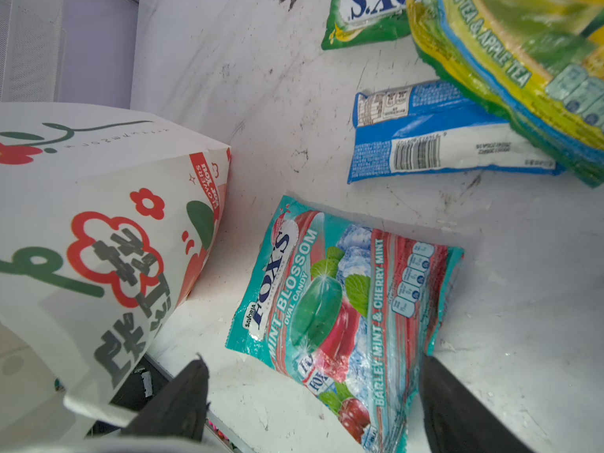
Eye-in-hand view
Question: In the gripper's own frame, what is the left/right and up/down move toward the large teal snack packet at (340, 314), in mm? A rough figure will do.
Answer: Shift 21 mm to the right and 41 mm down.

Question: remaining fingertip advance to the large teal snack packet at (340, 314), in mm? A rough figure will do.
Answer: About 65 mm along the axis.

